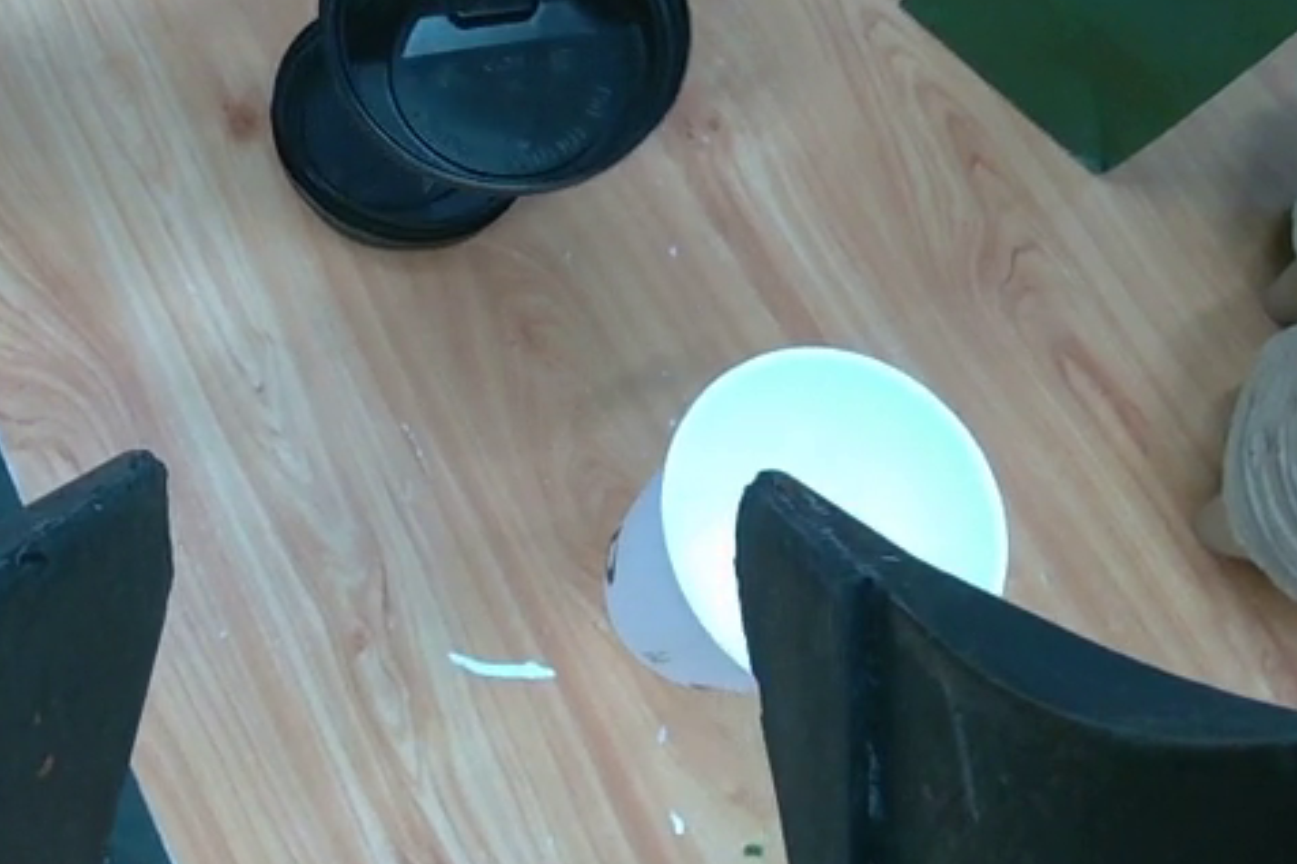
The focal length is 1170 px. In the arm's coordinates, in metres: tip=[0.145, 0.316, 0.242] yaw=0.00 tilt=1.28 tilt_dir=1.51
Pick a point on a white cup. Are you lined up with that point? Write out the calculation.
White cup: pixel (818, 415)
Spot straight below the gripper: (348, 687)
Gap right in the image ~ 0.108 m
Gap up in the image ~ 0.055 m
Image right, in the arm's axes = (cos(yaw), sin(yaw)) = (cos(0.00), sin(0.00)) = (1.000, 0.000)
Image up, in the arm's axes = (-sin(yaw), cos(yaw)) = (0.000, 1.000)
Move = gap right * image right + gap up * image up = 0.108 * (1.000, 0.000) + 0.055 * (0.000, 1.000) = (0.108, 0.055) m
Goal = tip + move = (0.145, 0.316) + (0.108, 0.055) = (0.253, 0.371) m
Length of the move = sqrt(0.108**2 + 0.055**2) = 0.121 m
Lined up (within 0.02 m)? 0.121 >= 0.02, so no
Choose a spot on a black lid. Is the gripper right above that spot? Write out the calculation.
Black lid: pixel (505, 23)
Spot straight below the gripper: (348, 687)
Gap right in the image ~ 0.025 m
Gap up in the image ~ 0.148 m
Image right, in the arm's axes = (cos(yaw), sin(yaw)) = (cos(0.00), sin(0.00)) = (1.000, 0.000)
Image up, in the arm's axes = (-sin(yaw), cos(yaw)) = (0.000, 1.000)
Move = gap right * image right + gap up * image up = 0.025 * (1.000, 0.000) + 0.148 * (0.000, 1.000) = (0.025, 0.148) m
Goal = tip + move = (0.145, 0.316) + (0.025, 0.148) = (0.170, 0.464) m
Length of the move = sqrt(0.025**2 + 0.148**2) = 0.150 m
Lined up (within 0.02 m)? 0.150 >= 0.02, so no
